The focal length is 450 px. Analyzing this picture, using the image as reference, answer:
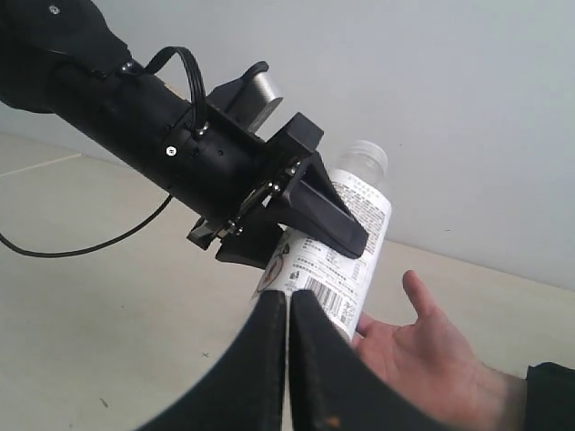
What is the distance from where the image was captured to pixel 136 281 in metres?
0.573

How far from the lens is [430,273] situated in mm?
650

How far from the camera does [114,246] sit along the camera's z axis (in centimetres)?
64.3

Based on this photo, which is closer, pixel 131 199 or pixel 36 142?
pixel 131 199

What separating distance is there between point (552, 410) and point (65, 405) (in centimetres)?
38.1

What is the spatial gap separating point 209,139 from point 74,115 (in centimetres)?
7.5

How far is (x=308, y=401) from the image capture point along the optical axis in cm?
7.1

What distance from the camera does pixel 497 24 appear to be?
553 millimetres

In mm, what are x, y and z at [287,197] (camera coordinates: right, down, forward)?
(0, -10, 239)

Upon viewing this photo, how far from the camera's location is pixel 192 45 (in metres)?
0.742

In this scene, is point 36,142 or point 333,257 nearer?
point 333,257

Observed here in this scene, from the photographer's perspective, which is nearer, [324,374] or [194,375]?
[324,374]

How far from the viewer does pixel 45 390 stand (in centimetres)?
41.7

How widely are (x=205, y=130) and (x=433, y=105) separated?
0.461 metres

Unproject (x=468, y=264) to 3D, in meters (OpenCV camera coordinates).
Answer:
(0.271, 0.073, 0.681)

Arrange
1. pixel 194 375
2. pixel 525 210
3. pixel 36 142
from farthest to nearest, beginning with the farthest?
pixel 36 142
pixel 525 210
pixel 194 375

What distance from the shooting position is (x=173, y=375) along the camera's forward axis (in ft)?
1.455

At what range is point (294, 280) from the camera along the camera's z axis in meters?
0.241

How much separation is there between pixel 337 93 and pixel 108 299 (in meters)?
0.426

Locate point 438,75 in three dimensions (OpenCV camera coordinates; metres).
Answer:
(0.204, -0.190, 0.606)

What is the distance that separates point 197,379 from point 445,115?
1.519 feet

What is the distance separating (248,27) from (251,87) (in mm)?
468

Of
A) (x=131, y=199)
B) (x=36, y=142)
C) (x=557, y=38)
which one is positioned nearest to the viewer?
(x=557, y=38)
